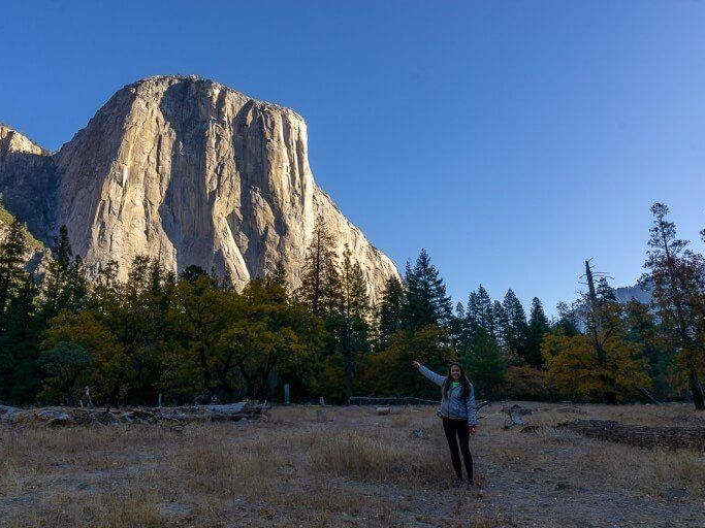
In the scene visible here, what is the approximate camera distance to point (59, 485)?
24.8ft

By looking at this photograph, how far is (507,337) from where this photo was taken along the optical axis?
73.0m

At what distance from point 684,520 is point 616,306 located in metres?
21.9

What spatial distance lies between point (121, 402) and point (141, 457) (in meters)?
30.3

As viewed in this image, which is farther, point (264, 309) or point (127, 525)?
point (264, 309)

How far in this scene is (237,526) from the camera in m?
5.64

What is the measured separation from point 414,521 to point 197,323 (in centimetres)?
2549

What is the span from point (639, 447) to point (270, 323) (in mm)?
24052

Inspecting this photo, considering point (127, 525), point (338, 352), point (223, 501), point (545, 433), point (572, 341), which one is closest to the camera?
point (127, 525)

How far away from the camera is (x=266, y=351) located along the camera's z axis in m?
27.8

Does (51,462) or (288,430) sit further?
(288,430)

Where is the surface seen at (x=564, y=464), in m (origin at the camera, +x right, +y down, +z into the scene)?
(4.45, 4.24, 9.86)

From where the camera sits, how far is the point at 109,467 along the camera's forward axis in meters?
9.26

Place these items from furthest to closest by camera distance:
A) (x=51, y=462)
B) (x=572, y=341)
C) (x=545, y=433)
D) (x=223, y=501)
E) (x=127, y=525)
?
(x=572, y=341) → (x=545, y=433) → (x=51, y=462) → (x=223, y=501) → (x=127, y=525)

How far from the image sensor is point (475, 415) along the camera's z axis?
7858 mm

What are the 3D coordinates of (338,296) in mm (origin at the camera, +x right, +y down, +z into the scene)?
(-1637, 3644, 51537)

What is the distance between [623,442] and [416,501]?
806cm

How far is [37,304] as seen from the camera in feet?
177

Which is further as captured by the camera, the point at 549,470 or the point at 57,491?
the point at 549,470

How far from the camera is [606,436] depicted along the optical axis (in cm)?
1332

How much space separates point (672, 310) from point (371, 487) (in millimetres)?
18711

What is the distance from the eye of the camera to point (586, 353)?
114ft

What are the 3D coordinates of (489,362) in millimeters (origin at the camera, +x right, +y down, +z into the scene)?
(13710, 9889, 46679)
